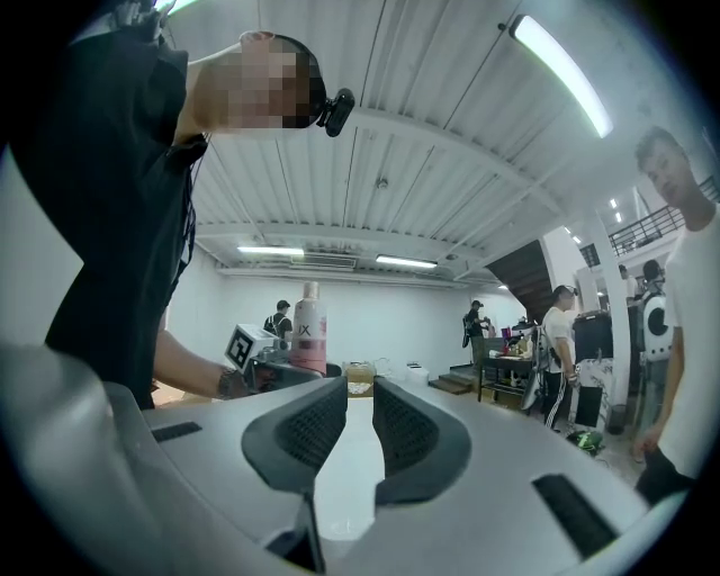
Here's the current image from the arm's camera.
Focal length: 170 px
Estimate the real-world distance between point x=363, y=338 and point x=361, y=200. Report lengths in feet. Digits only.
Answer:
9.3
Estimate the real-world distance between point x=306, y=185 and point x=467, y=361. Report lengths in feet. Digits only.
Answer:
17.7
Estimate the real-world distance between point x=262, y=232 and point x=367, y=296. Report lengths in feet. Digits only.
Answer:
8.5
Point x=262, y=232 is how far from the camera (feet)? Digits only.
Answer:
7.7
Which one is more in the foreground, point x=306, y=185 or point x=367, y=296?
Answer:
point x=306, y=185
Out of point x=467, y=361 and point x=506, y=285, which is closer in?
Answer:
point x=506, y=285
